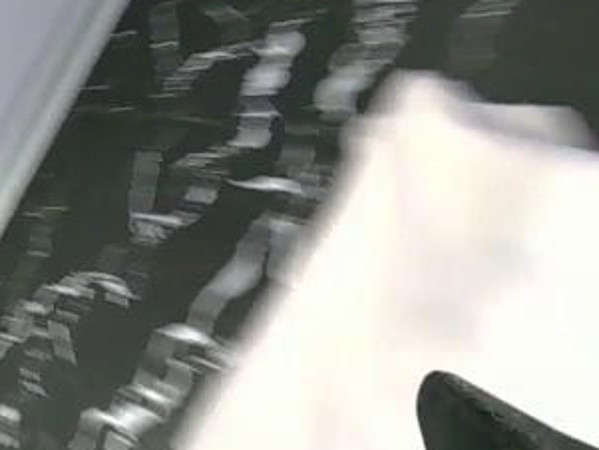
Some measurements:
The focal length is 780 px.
Question: Tell me the distance from the viewpoint to the surface at (452,86). Use inches. Use a full sentence.
Answer: The depth of the surface at (452,86) is 13.0 in.

Question: How far away does the surface at (196,397) sit from the point where this was shot (inches)? Use a full sentence.
Answer: The surface at (196,397) is at a depth of 13.0 in.

Question: How far into the scene is the surface at (440,202), counting from the camera (inches)? Use a full sentence.
Answer: The surface at (440,202) has a depth from the camera of 12.7 in.

Question: Depth of the surface at (502,373) from the viewer (inches)? Use a full sentence.
Answer: From where the picture was taken, the surface at (502,373) is about 12.1 in away.

Question: Camera-to-surface at (448,78) range (inches)? Use a full sentence.
Answer: From where the picture was taken, the surface at (448,78) is about 13.1 in away.

Question: Report the depth value at the surface at (464,72). Use inches. Use a full sentence.
Answer: From the viewpoint of this photo, the surface at (464,72) is 13.0 in away.

